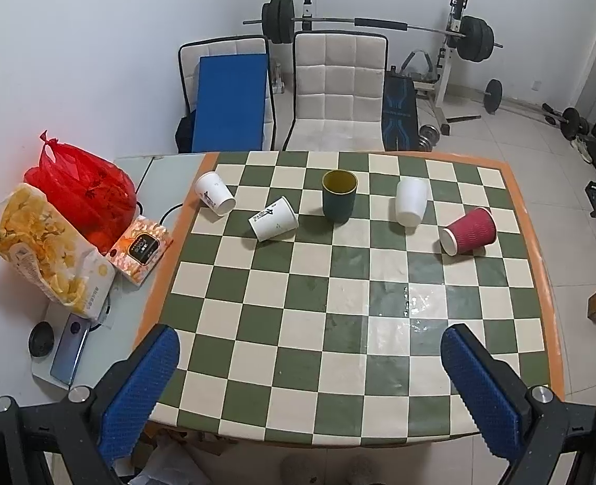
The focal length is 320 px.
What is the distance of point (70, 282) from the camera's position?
527 mm

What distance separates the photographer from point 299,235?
71.0cm

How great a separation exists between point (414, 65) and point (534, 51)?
115.1 cm

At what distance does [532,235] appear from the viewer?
2.211 ft

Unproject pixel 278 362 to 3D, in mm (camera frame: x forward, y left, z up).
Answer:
(558, 37, -219)

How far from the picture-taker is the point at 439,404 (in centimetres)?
49.0

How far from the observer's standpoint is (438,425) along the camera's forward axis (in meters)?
0.468

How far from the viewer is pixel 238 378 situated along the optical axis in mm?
543

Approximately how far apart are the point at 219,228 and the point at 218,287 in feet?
0.491

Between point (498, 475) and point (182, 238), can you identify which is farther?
point (498, 475)

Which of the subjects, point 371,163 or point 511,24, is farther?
point 511,24

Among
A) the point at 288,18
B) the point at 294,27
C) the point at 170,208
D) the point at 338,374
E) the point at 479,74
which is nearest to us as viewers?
the point at 338,374

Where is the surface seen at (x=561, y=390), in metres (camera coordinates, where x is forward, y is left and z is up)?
(0.455, -0.555, -0.323)

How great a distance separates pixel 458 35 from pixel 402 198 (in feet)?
5.814

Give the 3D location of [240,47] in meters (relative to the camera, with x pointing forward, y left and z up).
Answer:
(1.173, 0.252, 0.827)

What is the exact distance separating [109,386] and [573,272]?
215.3 cm

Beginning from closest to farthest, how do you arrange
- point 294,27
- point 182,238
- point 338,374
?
point 338,374
point 182,238
point 294,27

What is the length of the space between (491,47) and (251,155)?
185.0 cm

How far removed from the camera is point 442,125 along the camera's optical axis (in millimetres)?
2041

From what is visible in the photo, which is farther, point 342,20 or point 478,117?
point 478,117

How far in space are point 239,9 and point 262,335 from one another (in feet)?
7.387

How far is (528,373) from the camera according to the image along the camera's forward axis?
49.3 centimetres

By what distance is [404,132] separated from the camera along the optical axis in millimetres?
1806
